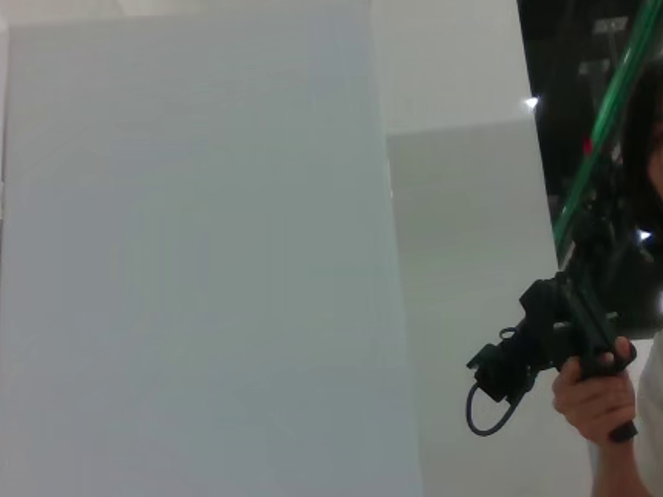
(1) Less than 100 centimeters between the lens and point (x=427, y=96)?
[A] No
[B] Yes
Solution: [A]
